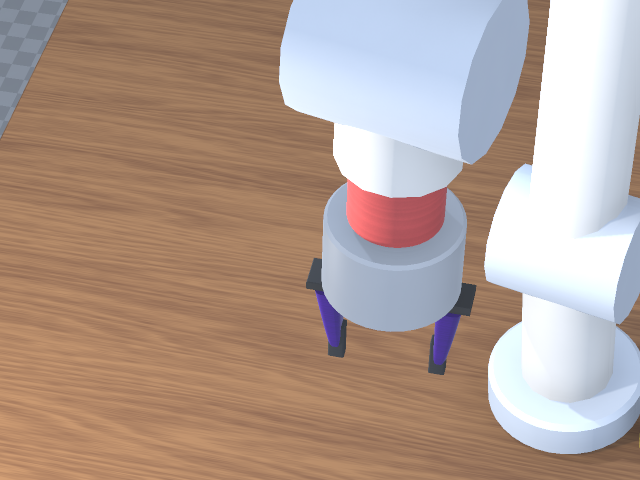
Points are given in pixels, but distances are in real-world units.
Q1. Any idea how far point x=297, y=423 is from point x=518, y=93?
A1. 0.41 meters

Q2. Could you work out the distance between point x=520, y=421 and point x=365, y=103?
A2. 0.65 meters

Q3. camera to point x=520, y=421 distance pls
A3. 1.77 meters

Q4. Tell me how far into the scene point x=24, y=358 sits, measured from the camera.
A4. 1.87 meters

Q5. Point x=365, y=103 is how far from the camera?
A5. 1.17 meters

Q6. Distance of point x=24, y=358 relative to point x=586, y=421?
A6. 0.45 meters

Q7. Could you estimate how far point x=594, y=36 is from the camera?
A7. 1.54 meters

